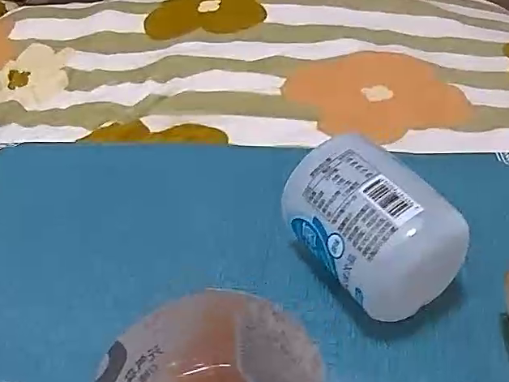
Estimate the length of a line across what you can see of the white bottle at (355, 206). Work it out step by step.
Actual span ≈ 9.1 cm
Edge pixels: (305, 157), (443, 292)
Span in pixels = √((443 - 305)² + (292 - 157)²) = 193 px
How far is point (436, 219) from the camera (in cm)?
19.3
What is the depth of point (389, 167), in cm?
21.4
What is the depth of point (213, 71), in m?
0.812
